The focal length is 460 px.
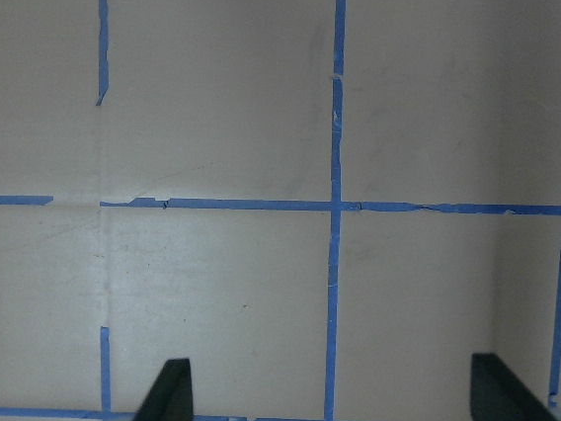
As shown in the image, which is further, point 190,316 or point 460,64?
point 190,316

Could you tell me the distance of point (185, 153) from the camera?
47.8 centimetres

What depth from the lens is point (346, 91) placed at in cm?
45.8

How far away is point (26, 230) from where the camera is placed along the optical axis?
50.0cm

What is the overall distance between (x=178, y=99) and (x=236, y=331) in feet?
0.83

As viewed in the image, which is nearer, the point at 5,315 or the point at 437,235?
the point at 437,235

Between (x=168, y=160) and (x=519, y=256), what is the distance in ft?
1.24

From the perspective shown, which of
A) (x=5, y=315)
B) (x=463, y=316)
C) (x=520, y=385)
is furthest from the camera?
(x=5, y=315)

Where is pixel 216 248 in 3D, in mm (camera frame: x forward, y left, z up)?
(487, 67, -40)

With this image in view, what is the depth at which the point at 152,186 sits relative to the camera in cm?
48.4

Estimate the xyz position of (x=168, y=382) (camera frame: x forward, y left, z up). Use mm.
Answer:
(130, 31, -48)

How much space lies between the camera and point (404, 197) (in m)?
0.47

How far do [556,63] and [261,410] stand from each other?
47.2 centimetres

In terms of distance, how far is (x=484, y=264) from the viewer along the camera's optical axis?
467 mm

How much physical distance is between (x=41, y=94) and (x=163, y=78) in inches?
5.12

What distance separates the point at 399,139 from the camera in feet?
1.51

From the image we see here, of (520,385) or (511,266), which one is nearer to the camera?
(520,385)

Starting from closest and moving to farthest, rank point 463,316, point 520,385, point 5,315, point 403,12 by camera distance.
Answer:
point 520,385
point 403,12
point 463,316
point 5,315

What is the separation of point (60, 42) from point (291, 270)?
0.34 metres

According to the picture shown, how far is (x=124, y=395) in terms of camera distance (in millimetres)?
513

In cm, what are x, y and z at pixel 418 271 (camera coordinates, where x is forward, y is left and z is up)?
(47.3, -14.4, -6.3)

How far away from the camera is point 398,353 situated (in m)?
0.48

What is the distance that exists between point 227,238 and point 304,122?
0.15 meters
